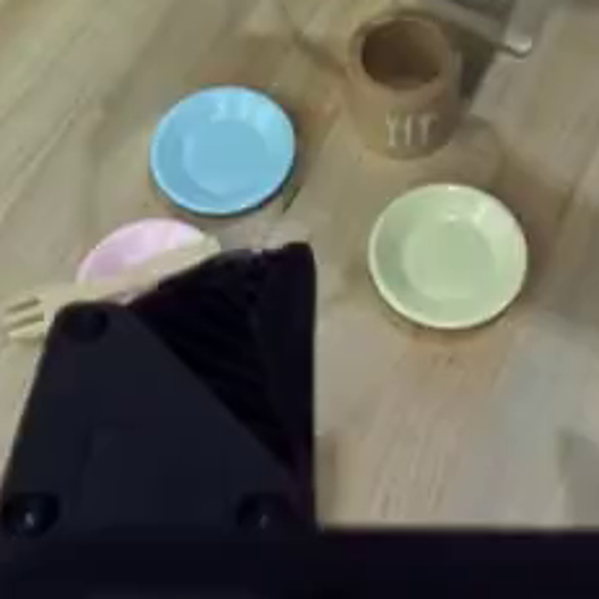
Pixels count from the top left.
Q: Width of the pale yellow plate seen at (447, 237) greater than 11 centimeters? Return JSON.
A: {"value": false}
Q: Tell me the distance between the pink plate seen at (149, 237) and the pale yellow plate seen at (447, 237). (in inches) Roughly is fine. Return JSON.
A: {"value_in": 6}
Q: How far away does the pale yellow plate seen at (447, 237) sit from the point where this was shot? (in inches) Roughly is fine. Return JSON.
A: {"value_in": 19}
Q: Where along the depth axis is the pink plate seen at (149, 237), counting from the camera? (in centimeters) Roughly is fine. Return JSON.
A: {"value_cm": 49}
